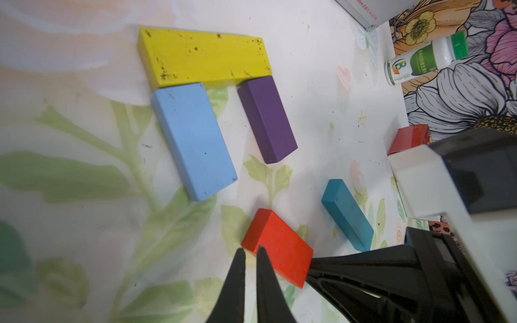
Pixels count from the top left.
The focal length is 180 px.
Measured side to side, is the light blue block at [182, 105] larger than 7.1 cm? no
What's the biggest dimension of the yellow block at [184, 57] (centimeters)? 8.9 cm
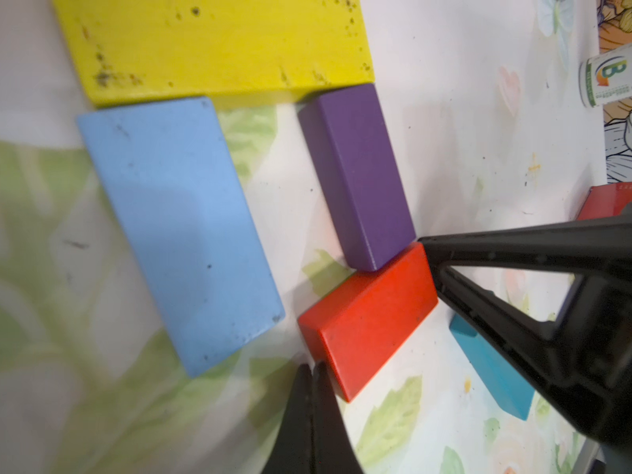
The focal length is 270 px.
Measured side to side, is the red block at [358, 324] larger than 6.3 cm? no
